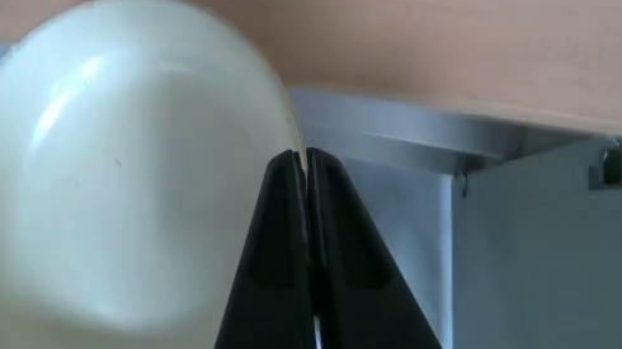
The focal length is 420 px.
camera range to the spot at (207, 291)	151 mm
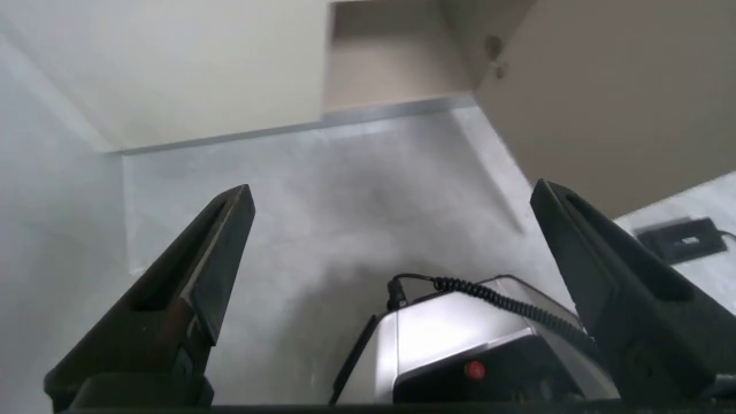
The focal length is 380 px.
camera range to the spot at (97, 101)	574 mm
